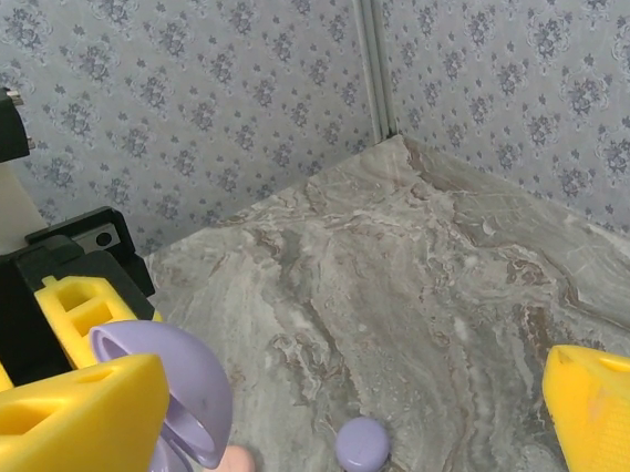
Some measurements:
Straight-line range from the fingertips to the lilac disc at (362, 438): 346 millimetres.
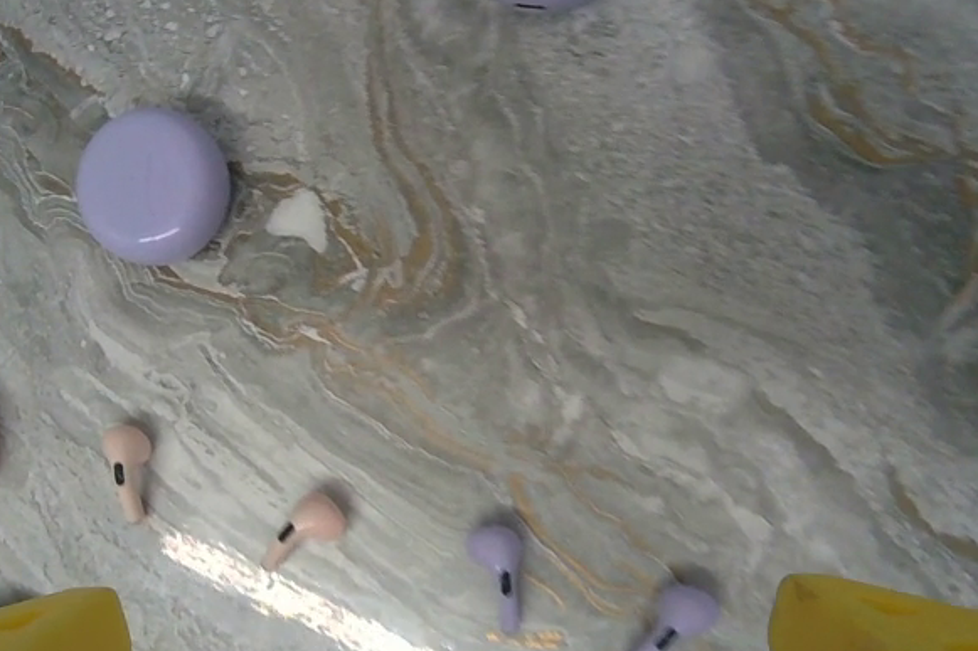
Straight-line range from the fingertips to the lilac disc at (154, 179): 168 millimetres.
